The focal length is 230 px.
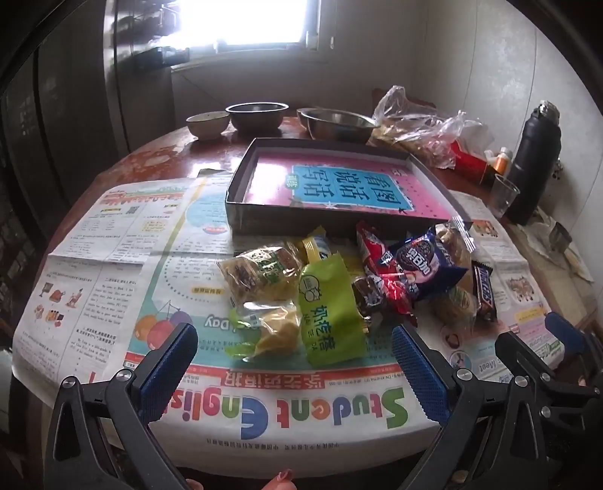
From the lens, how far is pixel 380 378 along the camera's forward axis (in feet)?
0.486

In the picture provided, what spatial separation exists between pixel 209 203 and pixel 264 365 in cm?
22.1

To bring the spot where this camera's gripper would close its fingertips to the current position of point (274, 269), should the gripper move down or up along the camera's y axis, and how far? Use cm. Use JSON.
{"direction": "up", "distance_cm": 2.6}

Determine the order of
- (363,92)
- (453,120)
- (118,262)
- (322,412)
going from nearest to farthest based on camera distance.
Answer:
(322,412) → (118,262) → (453,120) → (363,92)

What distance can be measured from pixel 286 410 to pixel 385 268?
0.141 meters

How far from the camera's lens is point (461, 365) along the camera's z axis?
5.92 inches

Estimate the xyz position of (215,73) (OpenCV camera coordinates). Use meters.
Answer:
(-0.471, -1.060, 0.963)

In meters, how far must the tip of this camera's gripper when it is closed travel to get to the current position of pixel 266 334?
0.029

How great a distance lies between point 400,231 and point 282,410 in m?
0.213

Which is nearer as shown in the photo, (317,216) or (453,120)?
(317,216)

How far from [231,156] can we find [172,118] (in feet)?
3.523

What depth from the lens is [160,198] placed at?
301 mm

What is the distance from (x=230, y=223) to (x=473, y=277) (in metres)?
0.275

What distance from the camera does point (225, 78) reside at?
99.9cm

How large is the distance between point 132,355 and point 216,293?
94mm

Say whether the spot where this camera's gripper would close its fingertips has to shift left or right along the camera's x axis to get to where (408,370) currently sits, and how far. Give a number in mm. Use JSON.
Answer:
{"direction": "right", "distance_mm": 50}

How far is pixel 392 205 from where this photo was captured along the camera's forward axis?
11.68 inches

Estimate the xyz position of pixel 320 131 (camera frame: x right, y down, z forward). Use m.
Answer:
(0.047, -0.255, 0.420)

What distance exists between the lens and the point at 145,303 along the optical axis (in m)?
0.177

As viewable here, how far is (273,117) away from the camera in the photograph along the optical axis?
0.496m

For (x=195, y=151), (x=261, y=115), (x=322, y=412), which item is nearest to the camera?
(x=322, y=412)

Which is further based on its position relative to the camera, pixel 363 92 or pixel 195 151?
pixel 363 92

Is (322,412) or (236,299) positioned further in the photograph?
(236,299)

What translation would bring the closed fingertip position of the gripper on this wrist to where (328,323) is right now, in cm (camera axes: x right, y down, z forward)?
(2.3, 1.3, 3.4)

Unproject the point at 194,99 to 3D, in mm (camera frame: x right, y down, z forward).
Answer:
(-608, -942, 1049)

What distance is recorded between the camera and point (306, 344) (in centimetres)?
16.1

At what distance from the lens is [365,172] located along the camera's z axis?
36.4 centimetres
